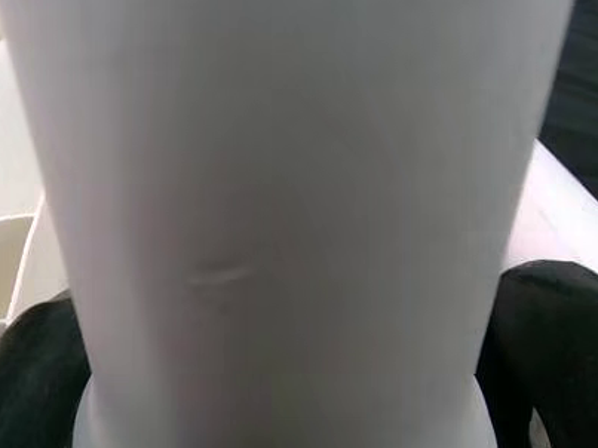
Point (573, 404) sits 6.7 cm from the camera.
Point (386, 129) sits 5.6 cm from the camera.
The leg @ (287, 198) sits 5.6 cm from the camera.
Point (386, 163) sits 5.7 cm from the camera.
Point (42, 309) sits 7.6 cm from the camera.
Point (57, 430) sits 6.0 cm from the camera.
